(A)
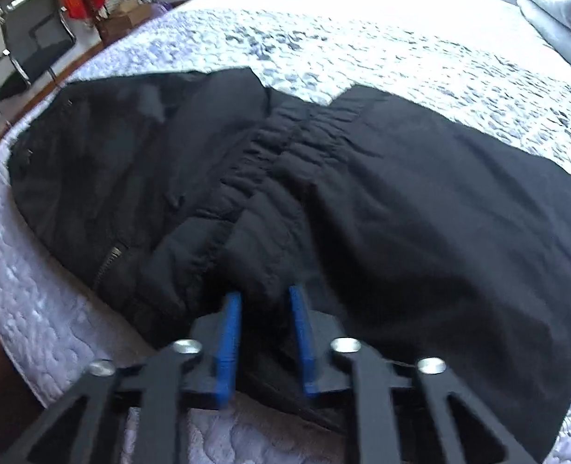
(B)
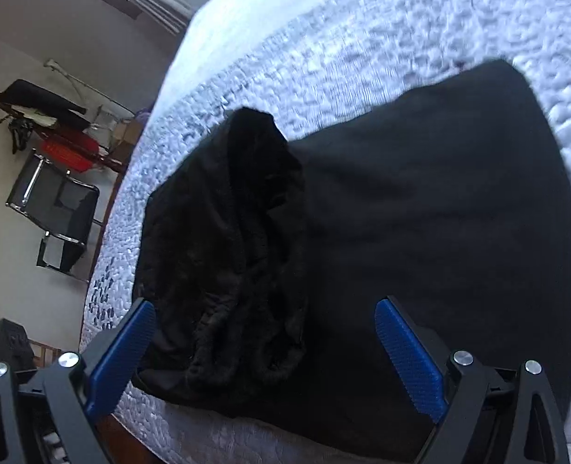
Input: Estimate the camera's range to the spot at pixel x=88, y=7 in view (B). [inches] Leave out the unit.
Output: 48.0
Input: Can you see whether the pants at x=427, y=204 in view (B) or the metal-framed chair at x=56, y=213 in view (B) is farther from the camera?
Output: metal-framed chair
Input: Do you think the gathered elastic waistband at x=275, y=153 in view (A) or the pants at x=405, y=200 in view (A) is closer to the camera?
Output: pants
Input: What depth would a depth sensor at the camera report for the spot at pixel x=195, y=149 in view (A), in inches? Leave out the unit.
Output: 7.4
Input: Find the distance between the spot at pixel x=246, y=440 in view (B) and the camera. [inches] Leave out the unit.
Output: 7.9
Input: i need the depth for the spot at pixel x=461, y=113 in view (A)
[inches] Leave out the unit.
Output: 10.5
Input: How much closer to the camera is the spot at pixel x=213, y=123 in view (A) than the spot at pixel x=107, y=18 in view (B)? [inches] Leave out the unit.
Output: 46.3
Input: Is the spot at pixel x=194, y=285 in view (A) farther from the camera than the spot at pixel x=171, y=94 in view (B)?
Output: no
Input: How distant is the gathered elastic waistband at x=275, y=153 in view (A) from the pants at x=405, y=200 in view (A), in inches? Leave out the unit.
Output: 3.2
